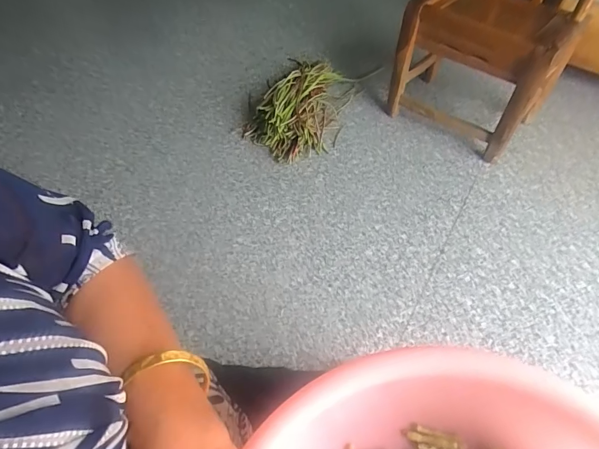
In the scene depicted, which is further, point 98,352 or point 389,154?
point 389,154

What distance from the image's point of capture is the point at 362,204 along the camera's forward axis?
0.94m

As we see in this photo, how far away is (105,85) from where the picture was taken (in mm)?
1185

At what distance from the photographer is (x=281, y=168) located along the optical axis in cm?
100.3

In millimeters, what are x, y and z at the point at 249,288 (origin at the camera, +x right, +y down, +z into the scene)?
(-107, 136, 802)

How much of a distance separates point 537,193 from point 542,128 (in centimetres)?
28.3

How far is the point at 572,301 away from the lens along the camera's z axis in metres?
0.80

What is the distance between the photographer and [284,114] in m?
1.00

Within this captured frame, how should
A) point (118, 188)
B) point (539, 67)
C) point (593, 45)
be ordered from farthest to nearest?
point (593, 45) → point (118, 188) → point (539, 67)

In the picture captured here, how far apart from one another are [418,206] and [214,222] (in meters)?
0.50

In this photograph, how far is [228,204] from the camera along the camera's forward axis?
93.1cm

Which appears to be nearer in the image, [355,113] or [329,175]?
[329,175]

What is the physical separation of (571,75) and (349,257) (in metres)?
1.16

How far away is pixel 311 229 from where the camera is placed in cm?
89.4

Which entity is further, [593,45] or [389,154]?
[593,45]

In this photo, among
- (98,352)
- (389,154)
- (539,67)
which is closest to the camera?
(98,352)

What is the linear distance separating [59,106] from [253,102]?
1.871 ft

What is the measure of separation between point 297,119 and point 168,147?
357 mm

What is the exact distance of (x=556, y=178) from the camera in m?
1.01

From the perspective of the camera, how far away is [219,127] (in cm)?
109.3

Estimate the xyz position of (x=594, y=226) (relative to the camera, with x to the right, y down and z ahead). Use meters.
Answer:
(0.718, 0.004, 0.919)

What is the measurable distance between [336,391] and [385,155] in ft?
2.89

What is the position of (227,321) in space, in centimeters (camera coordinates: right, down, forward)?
(-14.4, 19.4, 75.5)
